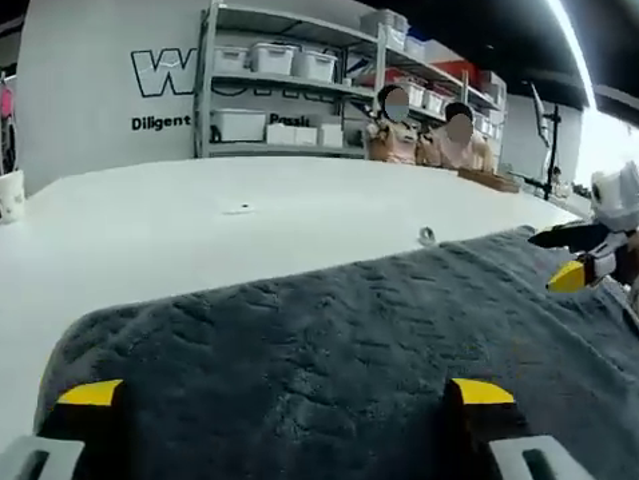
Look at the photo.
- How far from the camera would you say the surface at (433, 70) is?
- About 2670 mm.
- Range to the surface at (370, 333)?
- About 158 mm.
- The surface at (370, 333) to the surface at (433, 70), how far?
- About 3498 mm.
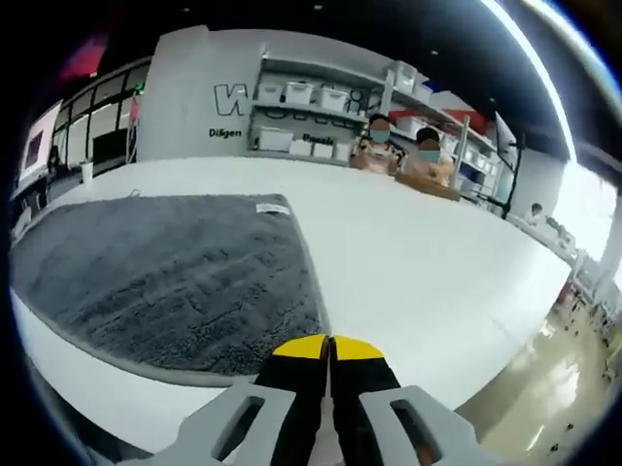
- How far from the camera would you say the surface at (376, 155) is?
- About 1505 mm.
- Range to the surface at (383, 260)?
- About 236 mm.
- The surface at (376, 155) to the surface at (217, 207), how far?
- About 1493 mm.
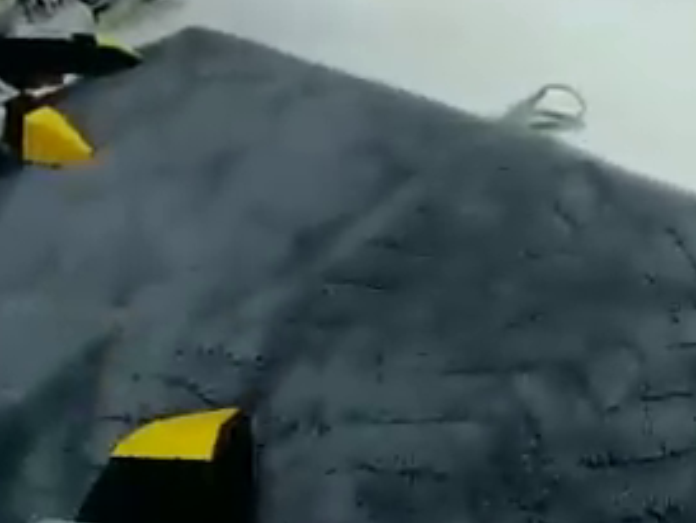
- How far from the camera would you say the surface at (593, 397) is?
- About 114 mm.
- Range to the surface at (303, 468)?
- About 121 mm.
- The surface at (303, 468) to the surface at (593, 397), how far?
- About 70 mm.
